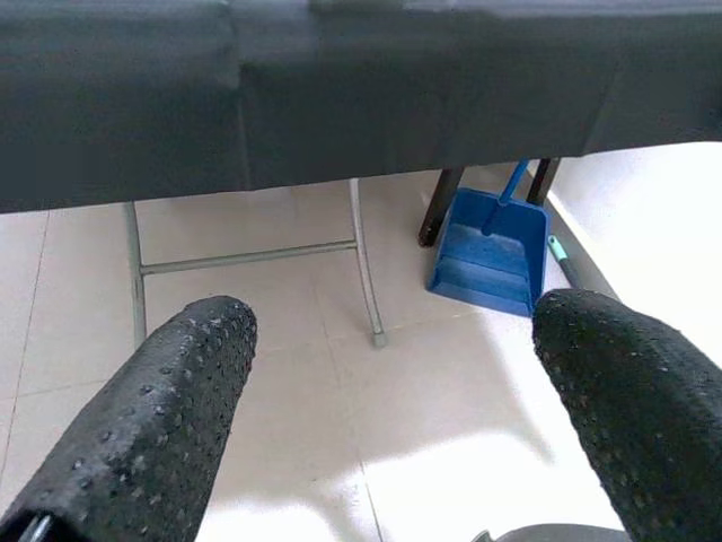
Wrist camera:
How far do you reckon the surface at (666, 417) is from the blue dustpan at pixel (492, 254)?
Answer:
0.971 m
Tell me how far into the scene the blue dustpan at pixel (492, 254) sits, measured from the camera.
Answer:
1.007 m
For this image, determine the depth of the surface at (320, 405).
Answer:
0.840 m
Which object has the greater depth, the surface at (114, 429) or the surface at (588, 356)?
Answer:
the surface at (588, 356)
